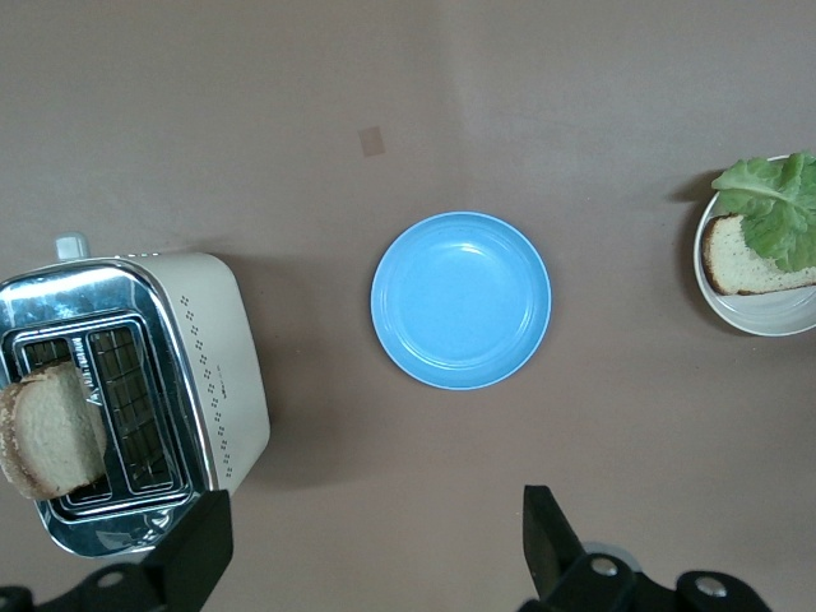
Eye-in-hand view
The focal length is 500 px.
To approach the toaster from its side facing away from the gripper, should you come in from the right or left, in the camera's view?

left

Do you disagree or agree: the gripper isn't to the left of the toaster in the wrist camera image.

agree

